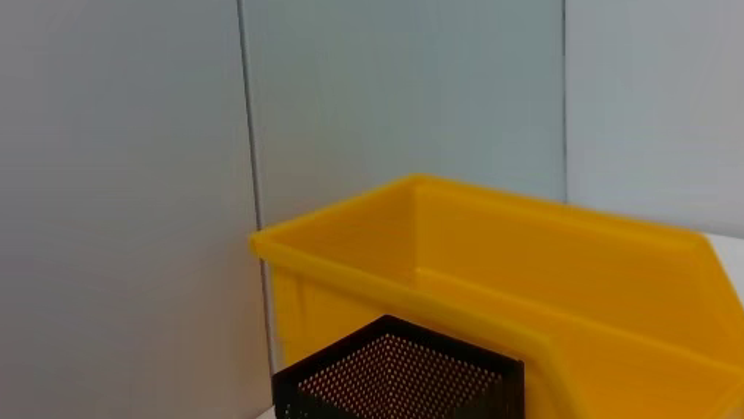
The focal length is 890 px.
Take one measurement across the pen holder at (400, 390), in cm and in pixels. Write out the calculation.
Physical size ≈ 9.9 cm
Opposite edges: (273, 384), (523, 384)
Apparent size = 523 - 273 = 250 px
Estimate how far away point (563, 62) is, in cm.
80.1
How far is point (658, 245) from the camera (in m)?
0.456
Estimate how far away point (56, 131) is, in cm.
40.8
